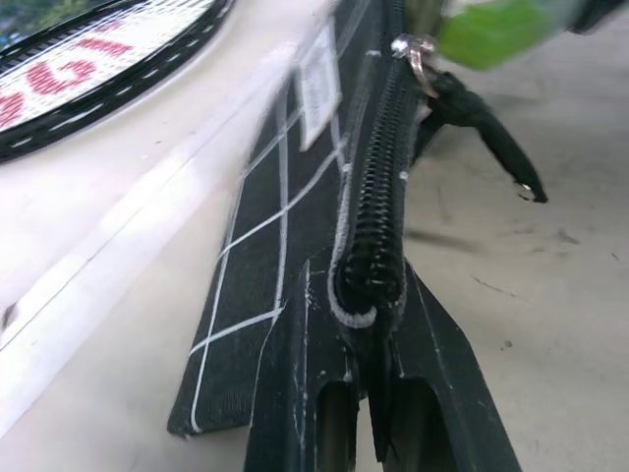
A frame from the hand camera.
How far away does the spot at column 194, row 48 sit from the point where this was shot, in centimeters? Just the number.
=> 35.6
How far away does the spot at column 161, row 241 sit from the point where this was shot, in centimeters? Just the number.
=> 20.0
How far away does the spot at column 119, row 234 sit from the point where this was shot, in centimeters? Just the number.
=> 21.3
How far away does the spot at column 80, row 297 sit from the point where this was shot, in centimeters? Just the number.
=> 18.7
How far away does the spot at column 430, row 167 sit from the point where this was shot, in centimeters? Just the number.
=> 18.3
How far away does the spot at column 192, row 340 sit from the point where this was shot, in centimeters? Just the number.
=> 15.5
